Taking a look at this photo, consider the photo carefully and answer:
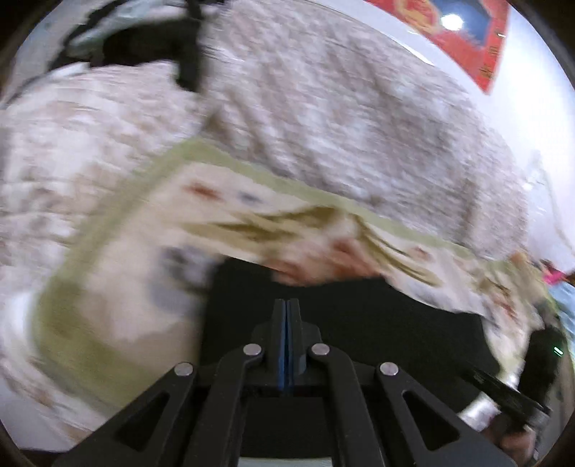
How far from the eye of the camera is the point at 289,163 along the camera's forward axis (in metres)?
0.477

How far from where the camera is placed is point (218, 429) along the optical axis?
0.040 m

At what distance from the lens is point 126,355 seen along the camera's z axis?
0.413ft

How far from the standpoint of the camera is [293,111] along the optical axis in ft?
1.378

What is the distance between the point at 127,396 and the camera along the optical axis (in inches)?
4.09

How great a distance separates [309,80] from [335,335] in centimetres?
49.8

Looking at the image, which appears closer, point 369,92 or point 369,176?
point 369,92

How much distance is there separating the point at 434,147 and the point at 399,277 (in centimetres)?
36.6

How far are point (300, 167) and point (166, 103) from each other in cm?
32.0

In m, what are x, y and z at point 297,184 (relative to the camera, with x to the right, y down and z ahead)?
(0.028, -0.135, 0.470)

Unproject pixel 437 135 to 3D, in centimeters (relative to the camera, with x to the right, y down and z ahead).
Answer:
(38.9, -28.2, 40.9)

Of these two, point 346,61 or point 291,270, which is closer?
point 291,270

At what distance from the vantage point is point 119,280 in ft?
0.531

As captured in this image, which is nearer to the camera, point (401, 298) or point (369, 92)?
point (401, 298)

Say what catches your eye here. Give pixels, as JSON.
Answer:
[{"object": "red poster", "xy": [463, 34]}]

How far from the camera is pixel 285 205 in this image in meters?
0.385

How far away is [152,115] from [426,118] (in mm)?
586

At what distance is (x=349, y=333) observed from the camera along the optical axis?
8.49 inches
